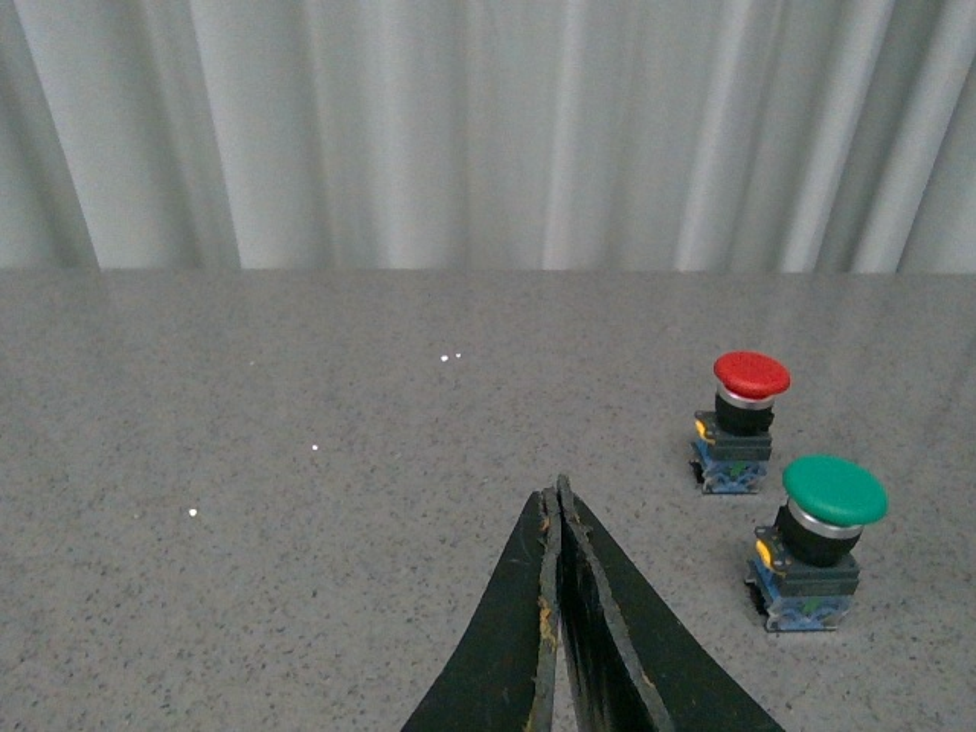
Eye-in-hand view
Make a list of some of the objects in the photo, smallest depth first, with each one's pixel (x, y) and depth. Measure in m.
green push button: [836, 491]; 0.236 m
red push button: [746, 374]; 0.312 m

